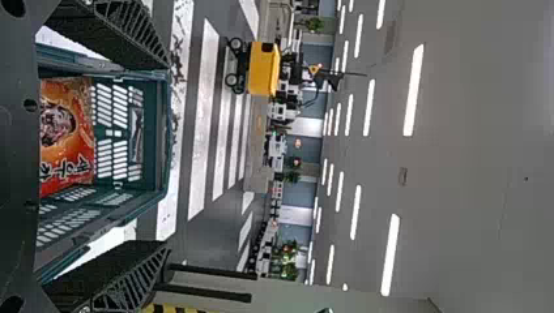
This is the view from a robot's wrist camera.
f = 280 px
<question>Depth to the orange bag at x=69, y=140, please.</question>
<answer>38.6 centimetres.</answer>
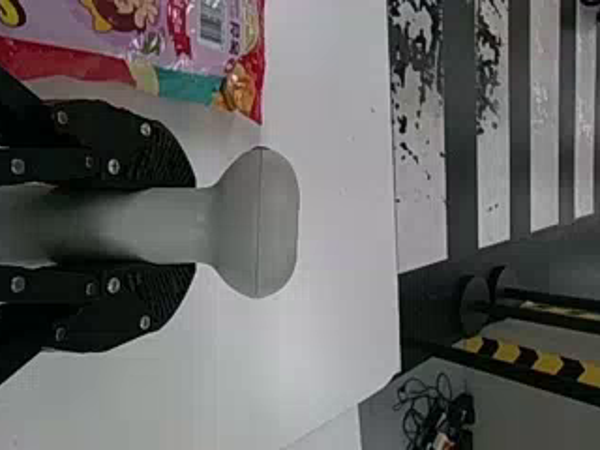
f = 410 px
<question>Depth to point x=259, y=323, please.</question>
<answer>36.0 centimetres.</answer>
